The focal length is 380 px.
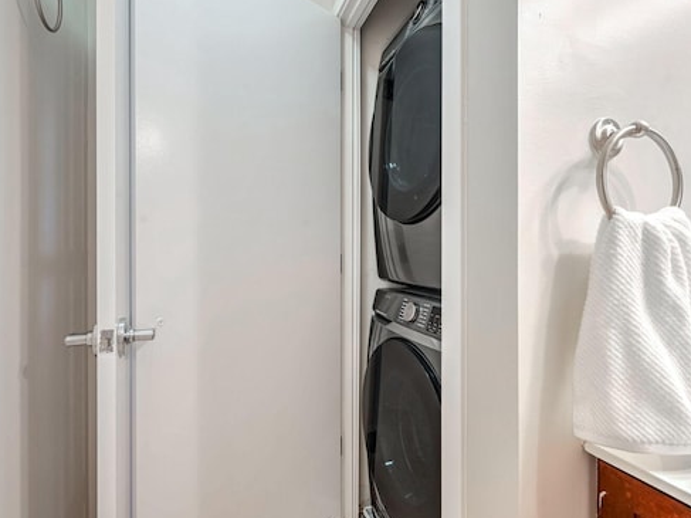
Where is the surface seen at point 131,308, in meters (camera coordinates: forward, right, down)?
(0.94, -0.57, 0.13)

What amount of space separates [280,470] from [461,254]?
1.04m

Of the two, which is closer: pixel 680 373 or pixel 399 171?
pixel 680 373

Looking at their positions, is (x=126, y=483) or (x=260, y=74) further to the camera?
(x=260, y=74)

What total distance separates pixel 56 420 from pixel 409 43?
62.5 inches

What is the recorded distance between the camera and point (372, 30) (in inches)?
64.7

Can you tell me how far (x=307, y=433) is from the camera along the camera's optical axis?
4.54 ft

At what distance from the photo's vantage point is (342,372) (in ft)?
5.08

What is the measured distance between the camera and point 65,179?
1.13 m

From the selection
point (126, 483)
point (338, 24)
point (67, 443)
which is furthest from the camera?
point (338, 24)

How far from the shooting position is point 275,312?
1287 millimetres

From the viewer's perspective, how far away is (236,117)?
1184 mm

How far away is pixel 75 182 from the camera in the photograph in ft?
4.00

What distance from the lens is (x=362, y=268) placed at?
1.64 meters

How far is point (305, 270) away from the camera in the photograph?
1.38 metres

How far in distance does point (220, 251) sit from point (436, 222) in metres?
0.65

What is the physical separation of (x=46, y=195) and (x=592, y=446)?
143cm

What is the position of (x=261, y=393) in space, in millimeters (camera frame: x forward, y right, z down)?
(1247, -289, 457)

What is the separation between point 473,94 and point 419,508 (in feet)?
3.72

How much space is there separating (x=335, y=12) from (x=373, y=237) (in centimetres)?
92

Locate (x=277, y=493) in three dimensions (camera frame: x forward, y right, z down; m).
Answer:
(1.29, -0.24, 0.82)

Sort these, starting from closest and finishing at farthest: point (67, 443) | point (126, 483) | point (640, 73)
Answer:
1. point (640, 73)
2. point (126, 483)
3. point (67, 443)

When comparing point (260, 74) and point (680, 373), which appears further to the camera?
point (260, 74)
